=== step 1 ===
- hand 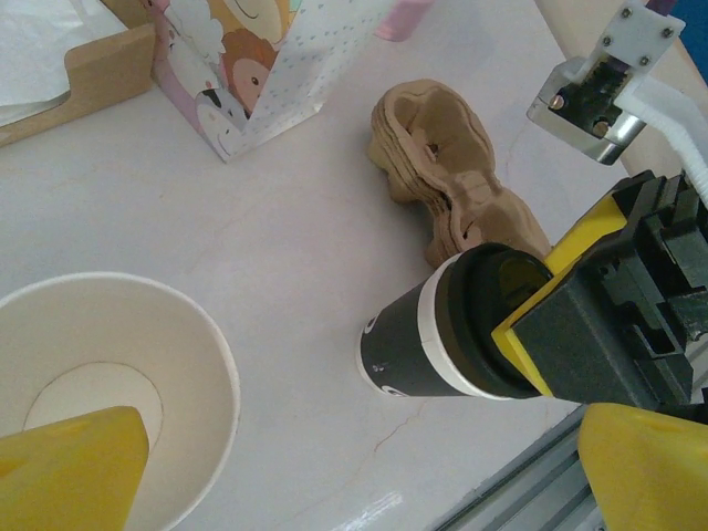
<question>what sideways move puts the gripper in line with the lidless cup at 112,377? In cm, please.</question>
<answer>13.1 centimeters to the left</answer>
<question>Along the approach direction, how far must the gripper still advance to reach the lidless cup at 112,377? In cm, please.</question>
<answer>11.0 centimeters</answer>
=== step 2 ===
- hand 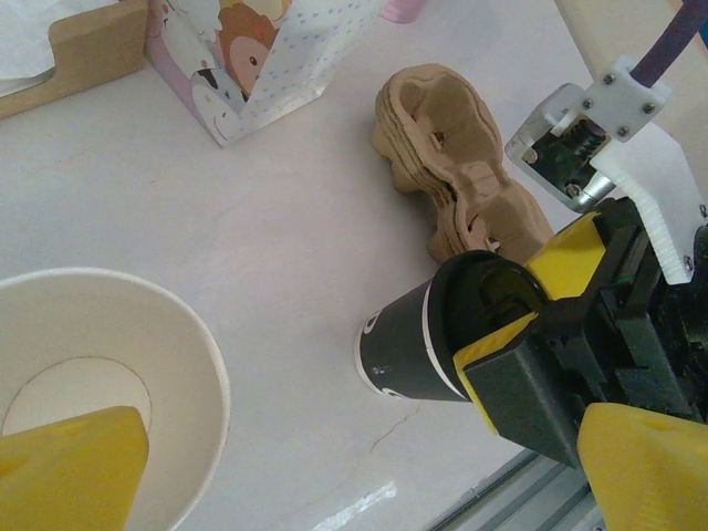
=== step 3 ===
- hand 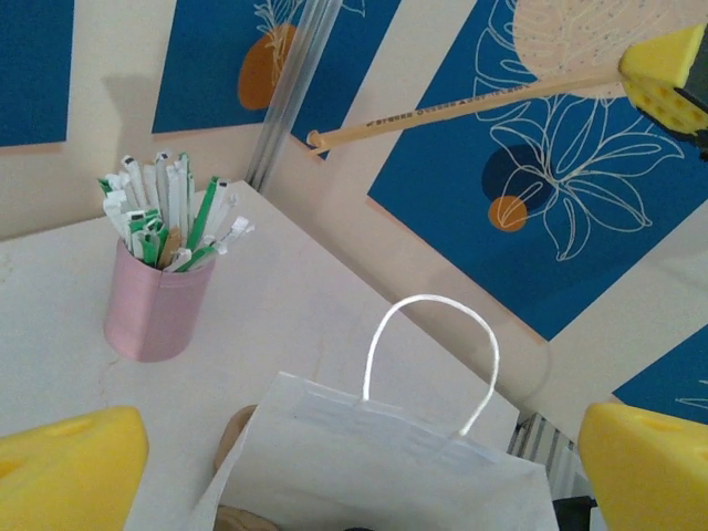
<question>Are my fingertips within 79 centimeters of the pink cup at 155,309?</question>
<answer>Yep</answer>
